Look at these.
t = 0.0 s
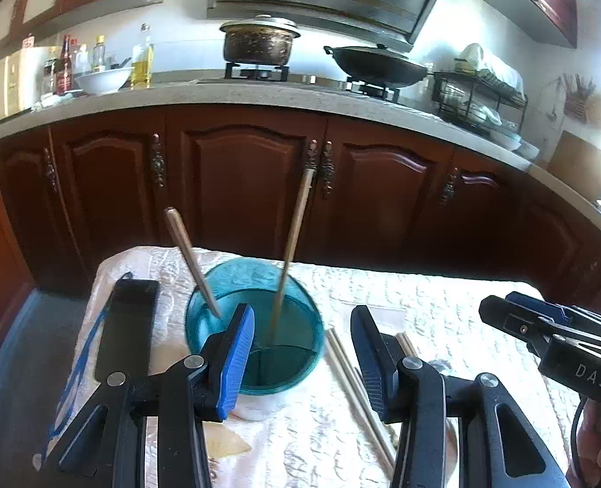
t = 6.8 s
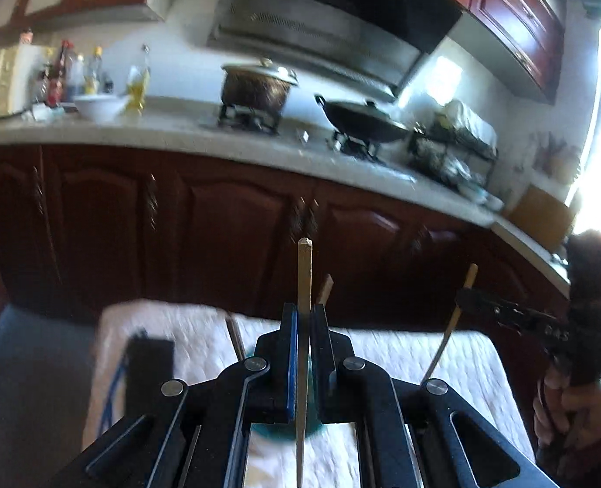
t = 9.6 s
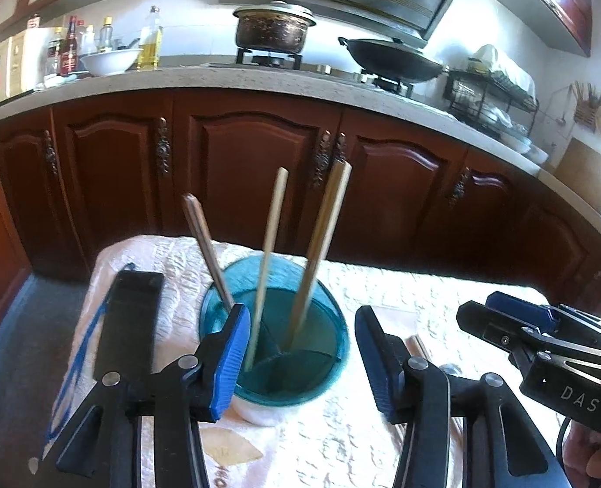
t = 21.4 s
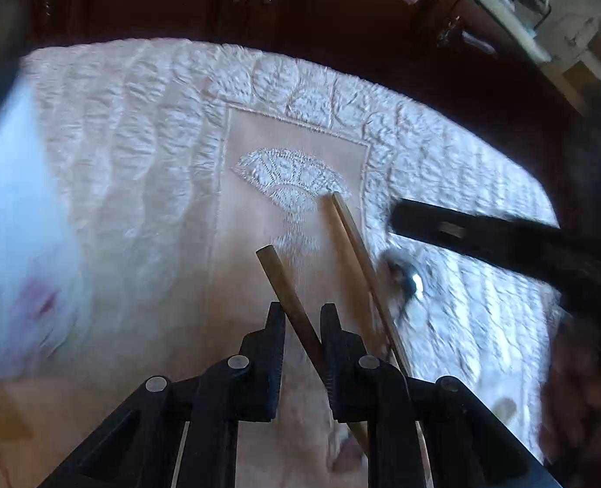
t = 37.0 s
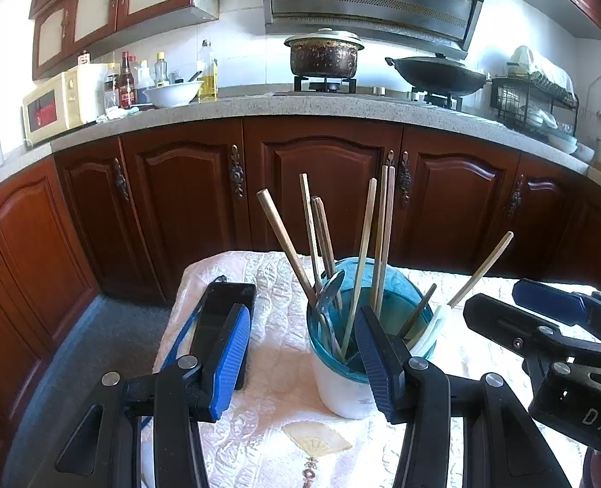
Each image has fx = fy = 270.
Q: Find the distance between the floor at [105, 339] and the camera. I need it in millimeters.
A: 861 millimetres
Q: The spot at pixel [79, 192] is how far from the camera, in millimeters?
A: 730 millimetres
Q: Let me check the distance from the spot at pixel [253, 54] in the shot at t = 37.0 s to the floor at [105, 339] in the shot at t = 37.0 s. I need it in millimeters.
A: 1378 millimetres
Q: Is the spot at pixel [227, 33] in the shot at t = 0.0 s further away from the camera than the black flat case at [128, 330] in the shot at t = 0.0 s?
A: yep
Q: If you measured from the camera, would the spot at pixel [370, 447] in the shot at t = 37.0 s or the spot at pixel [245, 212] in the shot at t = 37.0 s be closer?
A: the spot at pixel [370, 447] in the shot at t = 37.0 s
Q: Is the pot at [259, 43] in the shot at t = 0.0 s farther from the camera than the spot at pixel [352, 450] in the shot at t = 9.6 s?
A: yep
